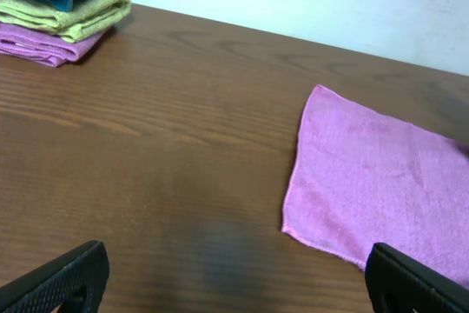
Along the gripper's forward direction, how far do the fingertips have left to the lime-green cloth @ (95, 14)? Measure in cm.

36.2cm

What left-right shift would put the TCP in line with the lime-green cloth @ (95, 14)? Measure in cm.

left by 19.4cm

how far is the lime-green cloth @ (95, 14) off the gripper line vertically in the hand cam
Measure in cm.

up by 7.9cm

